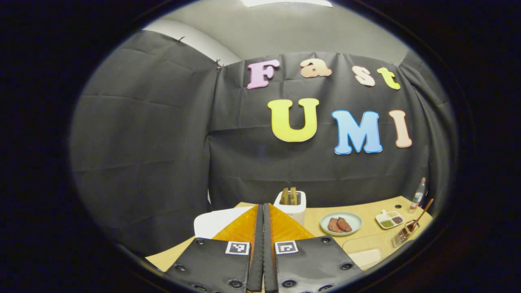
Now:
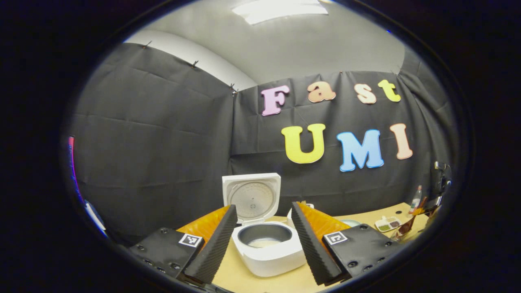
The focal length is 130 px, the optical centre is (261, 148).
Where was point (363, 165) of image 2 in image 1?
[360, 148]
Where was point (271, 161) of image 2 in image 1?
[255, 138]
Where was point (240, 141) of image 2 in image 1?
[220, 116]
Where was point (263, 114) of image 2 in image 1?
[249, 87]
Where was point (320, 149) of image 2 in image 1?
[312, 126]
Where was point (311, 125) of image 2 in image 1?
[302, 99]
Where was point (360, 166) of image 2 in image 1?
[357, 149]
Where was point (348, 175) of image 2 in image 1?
[344, 158]
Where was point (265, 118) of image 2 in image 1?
[250, 91]
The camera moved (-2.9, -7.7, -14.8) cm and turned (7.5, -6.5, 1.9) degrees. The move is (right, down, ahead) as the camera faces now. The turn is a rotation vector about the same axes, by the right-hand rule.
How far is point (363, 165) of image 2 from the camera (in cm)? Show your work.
Same point in image 1: (360, 148)
Lens distortion: too large to triangulate
Estimated depth ≈ 72.4 cm
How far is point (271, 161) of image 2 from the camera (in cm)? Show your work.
Same point in image 1: (255, 138)
Lens distortion: small
Without the rotation = (255, 138) rotated by (-7.5, 6.5, -1.9) degrees = (270, 155)
Disparity in y = 155 - 161 = -6 px, too small to triangulate
Estimated depth ≈ 107.6 cm
